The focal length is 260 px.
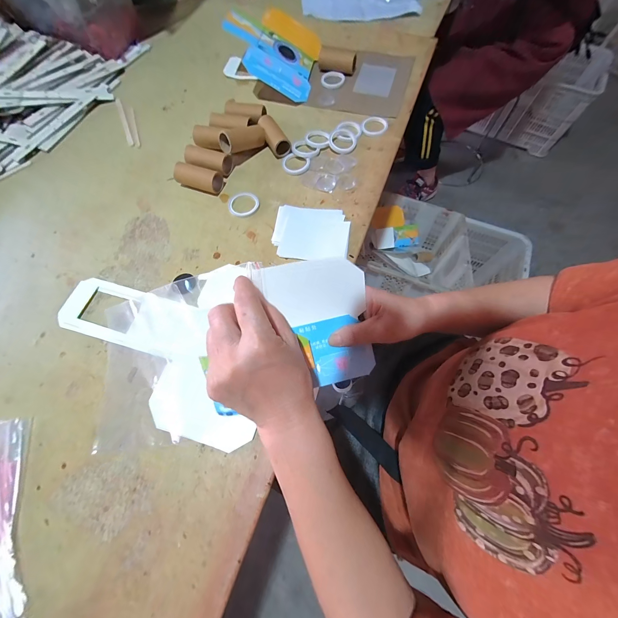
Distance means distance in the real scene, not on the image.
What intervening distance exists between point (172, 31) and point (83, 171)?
471mm

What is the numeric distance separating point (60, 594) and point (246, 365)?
309 millimetres

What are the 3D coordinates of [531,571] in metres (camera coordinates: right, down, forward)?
(0.142, 0.167, 0.168)

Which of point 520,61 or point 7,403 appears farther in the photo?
point 520,61

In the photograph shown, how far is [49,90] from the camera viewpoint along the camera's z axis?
1.629ft

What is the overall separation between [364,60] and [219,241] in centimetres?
51.8

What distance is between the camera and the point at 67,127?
19.69 inches

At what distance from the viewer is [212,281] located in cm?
36.6

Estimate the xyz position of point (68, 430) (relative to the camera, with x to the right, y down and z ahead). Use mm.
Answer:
(-278, 141, 304)

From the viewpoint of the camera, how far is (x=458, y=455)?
253 mm

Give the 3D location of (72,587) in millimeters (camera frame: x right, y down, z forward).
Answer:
(-229, 271, 255)

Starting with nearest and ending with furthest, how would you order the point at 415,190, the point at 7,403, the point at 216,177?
the point at 7,403 < the point at 216,177 < the point at 415,190

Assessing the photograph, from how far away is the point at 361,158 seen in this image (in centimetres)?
44.8

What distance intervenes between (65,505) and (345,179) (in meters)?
0.550

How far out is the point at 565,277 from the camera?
31.1 centimetres

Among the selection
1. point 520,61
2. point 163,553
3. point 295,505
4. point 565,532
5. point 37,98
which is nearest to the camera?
point 565,532

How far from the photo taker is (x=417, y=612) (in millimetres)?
218

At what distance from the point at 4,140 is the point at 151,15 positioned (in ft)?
1.509

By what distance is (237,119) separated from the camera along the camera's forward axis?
46.4 cm

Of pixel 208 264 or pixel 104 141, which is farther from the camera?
pixel 104 141

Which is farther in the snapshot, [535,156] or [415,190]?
[535,156]

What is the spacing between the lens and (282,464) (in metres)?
0.221

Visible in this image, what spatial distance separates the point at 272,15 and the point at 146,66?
0.968 ft
